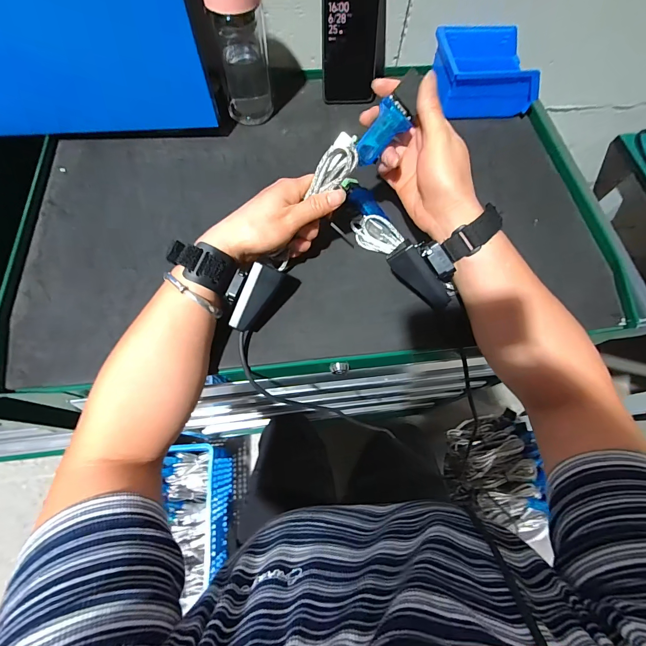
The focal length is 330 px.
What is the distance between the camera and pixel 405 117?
1.013 feet

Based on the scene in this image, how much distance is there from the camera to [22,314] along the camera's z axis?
13.59 inches

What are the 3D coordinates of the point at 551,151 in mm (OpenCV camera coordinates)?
(329, -246, 469)

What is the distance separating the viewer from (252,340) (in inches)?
13.50

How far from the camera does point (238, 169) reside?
1.450 feet

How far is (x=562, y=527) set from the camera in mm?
255

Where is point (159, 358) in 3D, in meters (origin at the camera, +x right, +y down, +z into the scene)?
(-0.136, 0.030, 0.270)

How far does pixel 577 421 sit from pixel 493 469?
581 millimetres

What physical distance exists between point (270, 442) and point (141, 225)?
0.490 m

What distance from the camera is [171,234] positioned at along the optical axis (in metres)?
0.391

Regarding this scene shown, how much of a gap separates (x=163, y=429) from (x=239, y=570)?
4.92 inches

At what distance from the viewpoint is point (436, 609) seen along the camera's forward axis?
19.0 cm

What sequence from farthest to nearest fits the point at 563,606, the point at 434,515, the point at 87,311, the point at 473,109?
the point at 473,109 > the point at 87,311 > the point at 434,515 > the point at 563,606

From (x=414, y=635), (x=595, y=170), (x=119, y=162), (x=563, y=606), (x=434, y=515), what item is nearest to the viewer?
(x=414, y=635)

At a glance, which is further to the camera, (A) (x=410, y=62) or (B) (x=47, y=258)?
(A) (x=410, y=62)

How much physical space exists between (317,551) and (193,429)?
2.045ft

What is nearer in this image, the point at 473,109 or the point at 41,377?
the point at 41,377

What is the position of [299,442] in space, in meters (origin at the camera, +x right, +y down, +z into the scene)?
(-0.051, 0.265, 0.722)

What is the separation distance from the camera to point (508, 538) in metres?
0.282

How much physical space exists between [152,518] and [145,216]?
1.069ft

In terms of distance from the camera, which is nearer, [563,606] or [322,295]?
[563,606]

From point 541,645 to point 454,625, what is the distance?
0.049 metres

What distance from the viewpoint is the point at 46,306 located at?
1.150 feet
